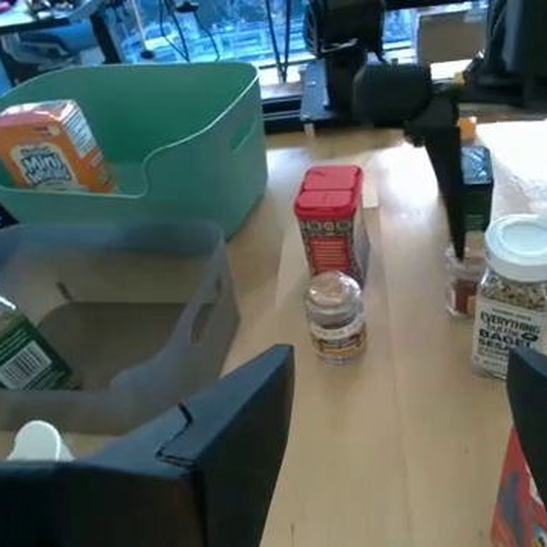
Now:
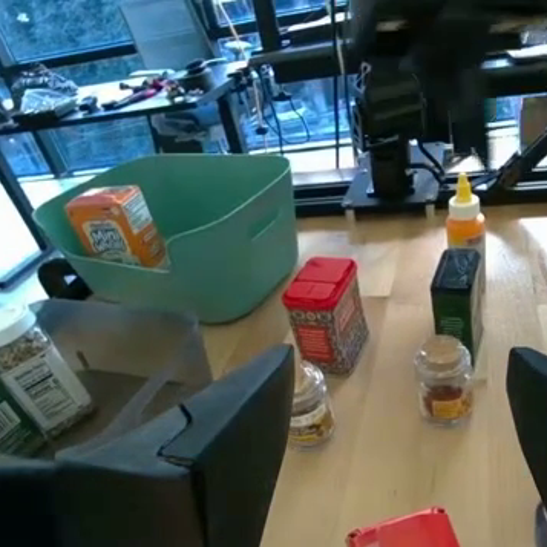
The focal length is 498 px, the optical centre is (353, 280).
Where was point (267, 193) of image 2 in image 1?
[242, 102]
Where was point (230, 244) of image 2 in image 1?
[212, 158]
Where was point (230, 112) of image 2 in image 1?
[108, 32]
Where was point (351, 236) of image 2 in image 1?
[314, 151]
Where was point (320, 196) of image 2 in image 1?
[271, 112]
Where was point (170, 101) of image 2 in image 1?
[33, 17]
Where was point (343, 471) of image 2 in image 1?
[390, 376]
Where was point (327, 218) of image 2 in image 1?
[282, 134]
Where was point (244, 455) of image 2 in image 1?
on the gripper
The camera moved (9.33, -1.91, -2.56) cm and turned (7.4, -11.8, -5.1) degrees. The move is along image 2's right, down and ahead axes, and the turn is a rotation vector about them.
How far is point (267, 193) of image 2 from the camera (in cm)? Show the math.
Match in image 1: (242, 102)
Lens distortion: small
Without the rotation = (242, 102) rotated by (-7.4, 11.8, 5.1) degrees = (361, 171)
Parallax in x = 361 - 267 = 94 px
Pixels from centre = 361 - 353 = 8 px
Depth = (focal length * move right - pixels from centre * move ahead) / parallax = (498 * 9.33 - 8 * (-2.56)) / 94 = (4646.34 - (-20.48)) / 94 = 4666.82 / 94 = 49.6 cm
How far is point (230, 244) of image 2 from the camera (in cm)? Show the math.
Match in image 1: (212, 158)
Lens distortion: small
Without the rotation = (212, 158) rotated by (-7.4, 11.8, 5.1) degrees = (328, 221)
Parallax in x = 328 - 230 = 98 px
Pixels from centre = 328 - 353 = -25 px
Depth = (focal length * move right - pixels from centre * move ahead) / parallax = (498 * 9.33 - (-25) * (-2.56)) / 98 = (4646.34 - 64) / 98 = 4582.34 / 98 = 46.8 cm
